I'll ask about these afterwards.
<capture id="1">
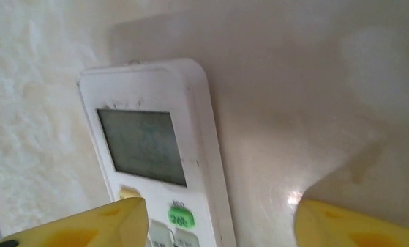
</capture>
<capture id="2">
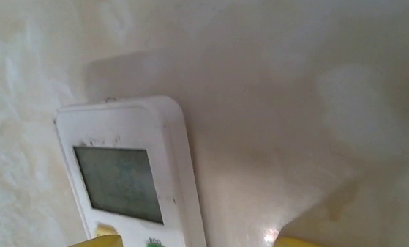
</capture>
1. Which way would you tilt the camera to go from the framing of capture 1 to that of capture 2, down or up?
up
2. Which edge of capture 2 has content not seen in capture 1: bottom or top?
top
